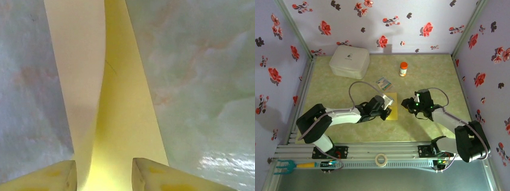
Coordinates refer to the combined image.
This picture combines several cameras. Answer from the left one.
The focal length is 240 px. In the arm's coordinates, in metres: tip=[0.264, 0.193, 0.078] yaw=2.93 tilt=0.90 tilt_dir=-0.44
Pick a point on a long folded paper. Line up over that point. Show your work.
Long folded paper: pixel (116, 108)
Spot straight below the gripper: (194, 121)
Error right in the image ~ -0.063 m
Error up in the image ~ -0.010 m, ignoring height (the point only appears above the landing spot because of the viewpoint)
Image right, in the arm's axes = (cos(yaw), sin(yaw)) = (cos(2.93), sin(2.93)) = (-0.978, 0.210)
Image up, in the arm's axes = (-sin(yaw), cos(yaw)) = (-0.210, -0.978)
Move = error right * image right + error up * image up = -0.063 * (-0.978, 0.210) + (-0.010) * (-0.210, -0.978) = (0.064, -0.003) m
New position = tip + move = (0.264, 0.193) + (0.064, -0.003) = (0.328, 0.190) m
Length of the move = sqrt(0.064**2 + (-0.003)**2) = 0.064 m
Lined up already (within 0.02 m)? 0.064 >= 0.02, so no
